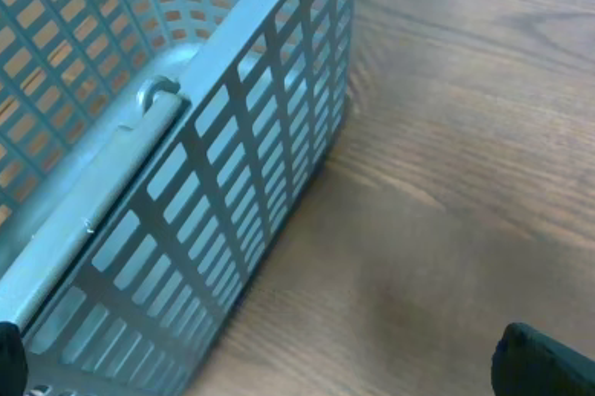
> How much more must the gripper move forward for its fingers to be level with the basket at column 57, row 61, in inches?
15.1in
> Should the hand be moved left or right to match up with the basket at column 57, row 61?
left
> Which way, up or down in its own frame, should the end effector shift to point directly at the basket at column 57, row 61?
down
